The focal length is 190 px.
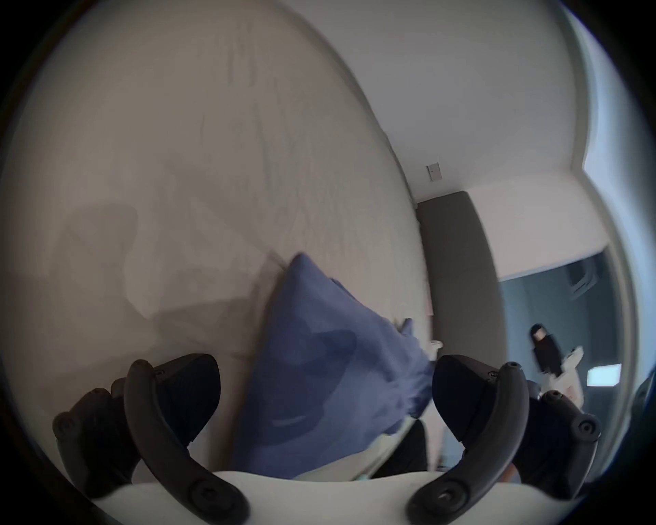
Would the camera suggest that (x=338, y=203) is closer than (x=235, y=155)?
No

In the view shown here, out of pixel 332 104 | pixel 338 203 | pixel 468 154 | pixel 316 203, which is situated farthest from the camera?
pixel 468 154

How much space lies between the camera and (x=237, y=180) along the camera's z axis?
4.19 inches

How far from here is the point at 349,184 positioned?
26.5cm

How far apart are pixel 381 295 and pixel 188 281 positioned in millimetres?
269

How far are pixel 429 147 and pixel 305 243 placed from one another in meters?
1.463

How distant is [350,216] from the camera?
244 mm

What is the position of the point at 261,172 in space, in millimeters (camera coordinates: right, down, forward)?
(-48, -66, 125)

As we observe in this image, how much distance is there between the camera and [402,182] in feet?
3.329

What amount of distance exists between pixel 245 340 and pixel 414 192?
1752mm

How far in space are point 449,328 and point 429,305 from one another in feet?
0.673

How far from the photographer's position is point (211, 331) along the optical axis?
0.263 feet

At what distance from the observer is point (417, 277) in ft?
2.412

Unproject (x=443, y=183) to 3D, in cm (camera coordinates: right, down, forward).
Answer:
(97.4, -67.7, 136.8)

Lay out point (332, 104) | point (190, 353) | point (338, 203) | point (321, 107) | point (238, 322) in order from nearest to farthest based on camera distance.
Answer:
point (190, 353) < point (238, 322) < point (338, 203) < point (321, 107) < point (332, 104)

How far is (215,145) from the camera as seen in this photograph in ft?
0.305

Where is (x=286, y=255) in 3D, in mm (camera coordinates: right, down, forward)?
(-30, -6, 134)

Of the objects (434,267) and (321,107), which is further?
(434,267)

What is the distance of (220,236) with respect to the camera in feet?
0.304

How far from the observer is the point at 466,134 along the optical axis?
93.0cm

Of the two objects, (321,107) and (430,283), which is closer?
(321,107)

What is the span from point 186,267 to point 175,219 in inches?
0.93

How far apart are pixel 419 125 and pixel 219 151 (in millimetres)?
1398
